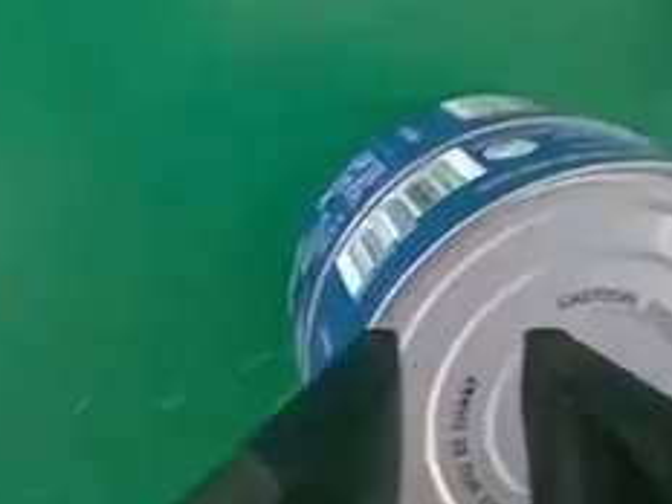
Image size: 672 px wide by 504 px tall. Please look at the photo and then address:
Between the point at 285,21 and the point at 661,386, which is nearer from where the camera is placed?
the point at 661,386

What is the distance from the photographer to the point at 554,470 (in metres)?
0.087

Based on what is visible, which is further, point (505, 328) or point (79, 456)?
point (79, 456)

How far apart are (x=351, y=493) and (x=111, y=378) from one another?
0.133m

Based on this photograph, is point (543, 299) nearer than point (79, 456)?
Yes

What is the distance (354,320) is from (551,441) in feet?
0.170

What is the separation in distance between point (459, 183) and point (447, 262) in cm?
1.5

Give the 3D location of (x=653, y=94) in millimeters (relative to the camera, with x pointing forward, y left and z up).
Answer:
(193, -67, 33)

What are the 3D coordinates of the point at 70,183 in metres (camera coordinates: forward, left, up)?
(0.180, 0.050, 0.013)

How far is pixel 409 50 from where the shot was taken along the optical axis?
18.2cm

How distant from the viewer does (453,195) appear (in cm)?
13.5

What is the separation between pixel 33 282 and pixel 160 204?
0.094 feet

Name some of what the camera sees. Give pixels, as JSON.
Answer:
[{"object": "silver tin", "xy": [609, 343]}]

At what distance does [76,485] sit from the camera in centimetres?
19.9

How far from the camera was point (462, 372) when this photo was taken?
0.131 metres

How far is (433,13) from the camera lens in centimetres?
18.0

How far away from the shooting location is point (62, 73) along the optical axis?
6.81 inches

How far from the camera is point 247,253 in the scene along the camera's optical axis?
0.190m
